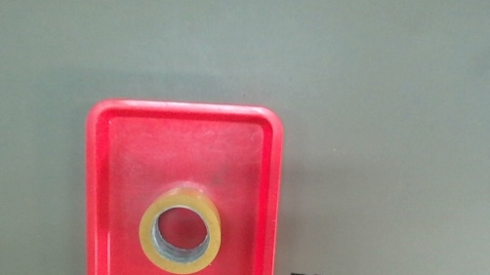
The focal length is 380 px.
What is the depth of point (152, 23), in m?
0.514
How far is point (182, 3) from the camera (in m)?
0.511
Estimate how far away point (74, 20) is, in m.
0.512
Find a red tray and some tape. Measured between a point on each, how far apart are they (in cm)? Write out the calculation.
Red tray: at (149, 148), depth ≈ 53.9 cm
Tape: at (175, 260), depth ≈ 49.9 cm
Difference in the image plane ≈ 15.6 cm
Depth difference = 53.9 - 49.9 = 4.0 cm
Straight-line distance = √(difference in the image plane² + depth difference²) = √(15.6² + 4.0²) = 16.1 cm
